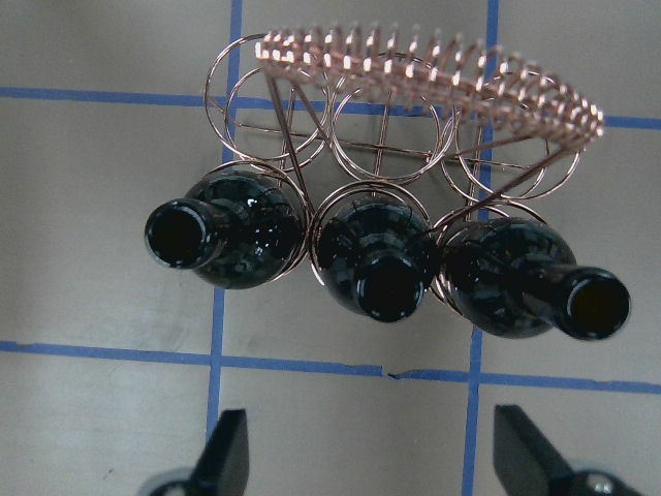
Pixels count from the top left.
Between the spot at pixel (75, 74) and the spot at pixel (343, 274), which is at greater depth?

The spot at pixel (75, 74) lies farther out.

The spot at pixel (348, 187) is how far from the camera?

Maybe 42.6 centimeters.

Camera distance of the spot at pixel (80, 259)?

The camera is 44.4 centimeters from the spot at pixel (80, 259).

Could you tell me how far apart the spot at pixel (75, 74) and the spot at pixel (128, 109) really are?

Roughly 6.0 centimeters.

